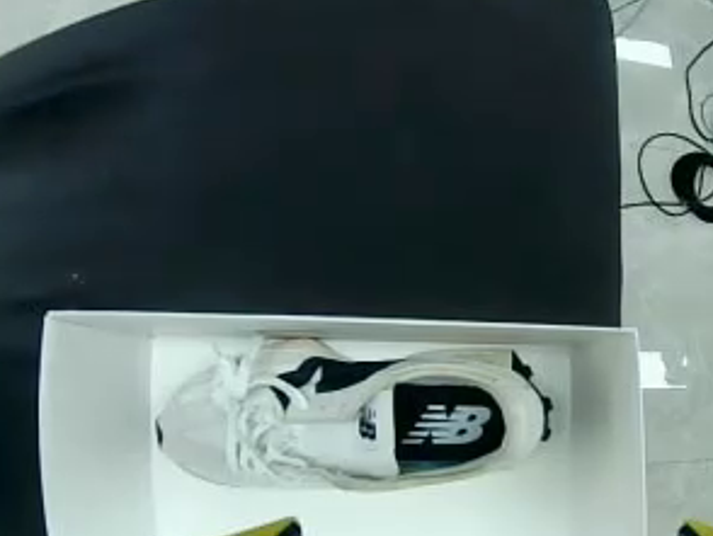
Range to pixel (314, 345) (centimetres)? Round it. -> 39 cm from the camera.
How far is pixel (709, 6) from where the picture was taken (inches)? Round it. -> I'd say 46 in.
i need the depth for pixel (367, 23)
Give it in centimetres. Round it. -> About 47 cm from the camera.
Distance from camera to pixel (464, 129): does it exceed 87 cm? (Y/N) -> N
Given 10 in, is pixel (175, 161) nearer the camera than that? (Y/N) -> N
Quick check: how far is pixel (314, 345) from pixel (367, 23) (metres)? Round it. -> About 0.31 m.
